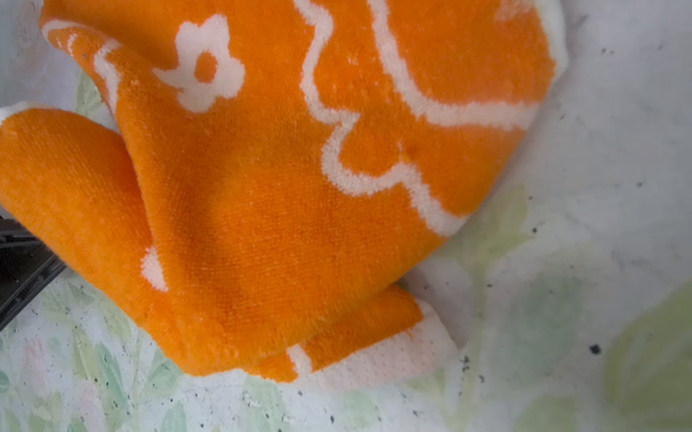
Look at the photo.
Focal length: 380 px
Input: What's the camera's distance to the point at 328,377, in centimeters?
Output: 14.9 centimeters.
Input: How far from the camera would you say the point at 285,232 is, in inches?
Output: 4.9 inches.
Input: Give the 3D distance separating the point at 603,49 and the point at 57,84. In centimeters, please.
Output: 29.9 centimeters.
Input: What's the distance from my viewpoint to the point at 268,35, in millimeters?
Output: 164 millimeters.
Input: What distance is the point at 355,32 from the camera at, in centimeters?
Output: 14.4 centimeters.
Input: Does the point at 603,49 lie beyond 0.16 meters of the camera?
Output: No.
